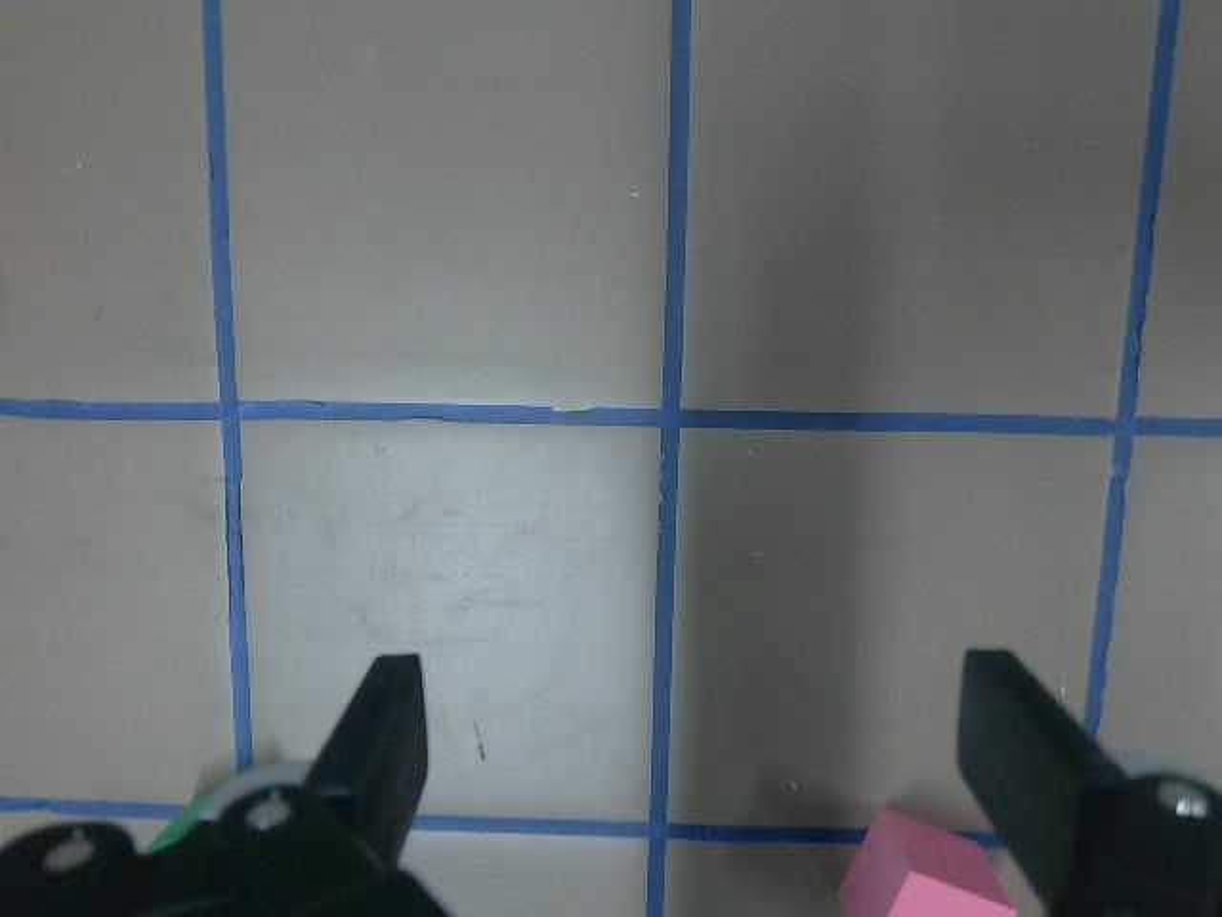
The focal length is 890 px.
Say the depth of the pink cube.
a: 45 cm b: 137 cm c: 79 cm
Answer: a: 45 cm
